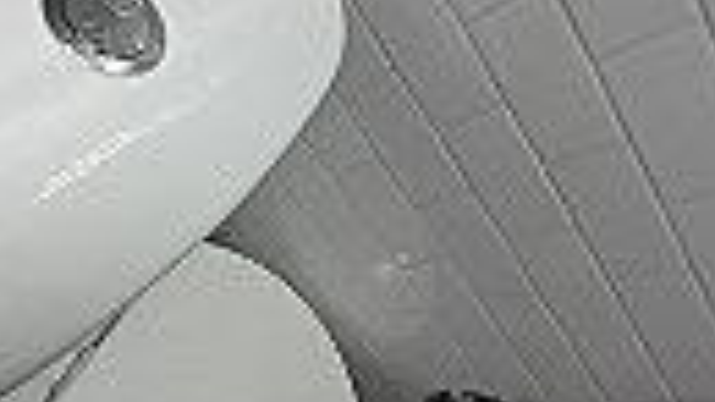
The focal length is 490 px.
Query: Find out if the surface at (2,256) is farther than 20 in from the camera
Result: No.
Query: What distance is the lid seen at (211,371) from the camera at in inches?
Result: 24.4
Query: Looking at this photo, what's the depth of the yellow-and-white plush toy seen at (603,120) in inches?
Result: Yellow-and-white plush toy not found.
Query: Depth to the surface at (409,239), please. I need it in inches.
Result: 24.2
